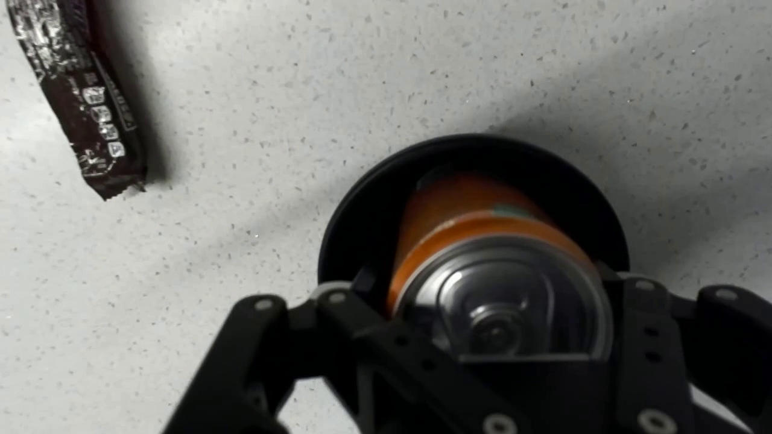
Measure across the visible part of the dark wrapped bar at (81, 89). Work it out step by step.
Physical size ≈ 3.0 cm
Opposite edges: (48, 102), (113, 77)
Apparent size = √((113 − 48)² + (102 − 77)²) = 70 px
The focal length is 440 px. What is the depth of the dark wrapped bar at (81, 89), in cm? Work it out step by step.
Distance from the camera = focal length × physical size ÷ apparent size = 440 × 3.0 ÷ 70 = 18.9 cm
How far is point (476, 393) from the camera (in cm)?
7.7
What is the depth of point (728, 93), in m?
0.20
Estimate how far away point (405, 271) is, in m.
0.12
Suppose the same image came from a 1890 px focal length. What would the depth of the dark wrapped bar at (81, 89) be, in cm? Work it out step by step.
Distance from the camera = focal length × physical size ÷ apparent size = 1890 × 3.0 ÷ 70 = 81.0 cm
